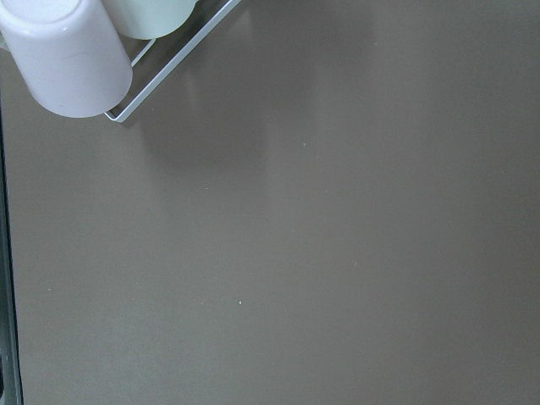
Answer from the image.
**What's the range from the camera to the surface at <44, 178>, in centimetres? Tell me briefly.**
About 39.2 cm.

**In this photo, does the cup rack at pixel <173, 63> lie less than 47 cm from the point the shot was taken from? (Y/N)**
Y

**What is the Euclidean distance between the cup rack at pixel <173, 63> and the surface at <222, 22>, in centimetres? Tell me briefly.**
I get 6.0 cm.

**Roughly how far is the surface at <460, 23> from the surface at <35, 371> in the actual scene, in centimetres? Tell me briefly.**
It comes to 53.7 cm.

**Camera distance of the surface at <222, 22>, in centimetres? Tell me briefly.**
I'd say 37.0 cm.

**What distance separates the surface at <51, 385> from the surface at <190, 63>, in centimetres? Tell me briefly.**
About 35.6 cm apart.

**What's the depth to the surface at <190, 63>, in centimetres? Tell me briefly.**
Estimated at 37.5 cm.

